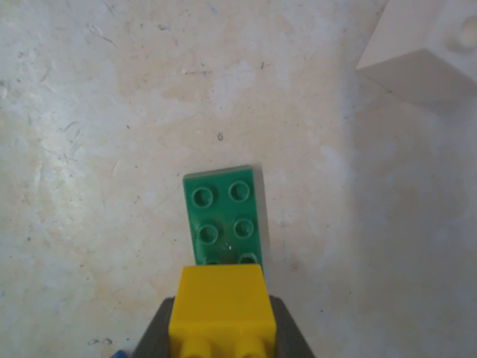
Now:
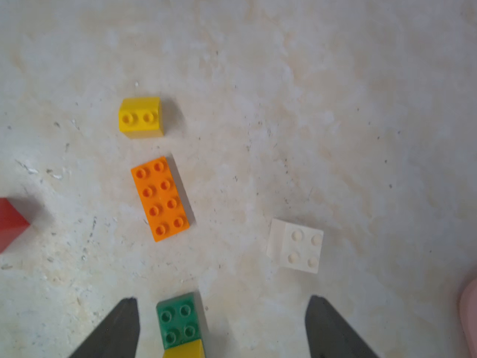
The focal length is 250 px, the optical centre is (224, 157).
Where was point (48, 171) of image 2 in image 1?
out of view
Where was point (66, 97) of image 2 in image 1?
out of view
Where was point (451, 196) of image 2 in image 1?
out of view
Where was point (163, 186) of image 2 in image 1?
out of view
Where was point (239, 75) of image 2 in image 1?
out of view
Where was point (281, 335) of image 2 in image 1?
[337, 217]
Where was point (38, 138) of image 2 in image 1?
out of view
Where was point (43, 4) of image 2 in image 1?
out of view
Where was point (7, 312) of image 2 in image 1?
out of view
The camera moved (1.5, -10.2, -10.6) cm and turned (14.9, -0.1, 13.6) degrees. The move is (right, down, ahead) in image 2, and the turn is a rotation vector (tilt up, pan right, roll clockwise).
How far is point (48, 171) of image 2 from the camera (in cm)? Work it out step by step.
In image 1: out of view, so can't triangulate
Estimated depth ≈ 21.9 cm
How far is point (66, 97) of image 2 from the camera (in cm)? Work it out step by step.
In image 1: out of view, so can't triangulate
Estimated depth ≈ 22.5 cm
